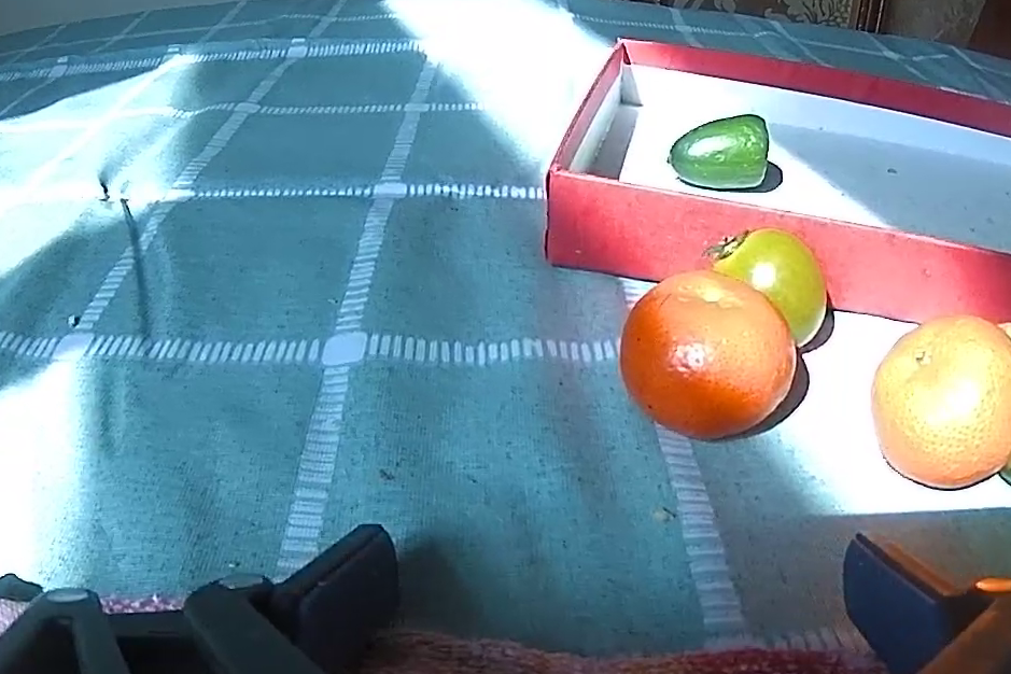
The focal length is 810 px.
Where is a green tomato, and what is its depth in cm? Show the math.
Position in the image: (772, 260)
Edges: (735, 236), (824, 315)
Size in pixels = sqrt((824 - 735)**2 + (315 - 236)**2) = 119 px
Actual size ~ 3.5 cm
Distance from the camera = focal length * actual size / size in pixels = 810 * 3.5 / 119 = 23.8 cm
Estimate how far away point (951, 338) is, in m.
0.185
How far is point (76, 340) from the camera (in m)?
0.206
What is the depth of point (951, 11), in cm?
108.2
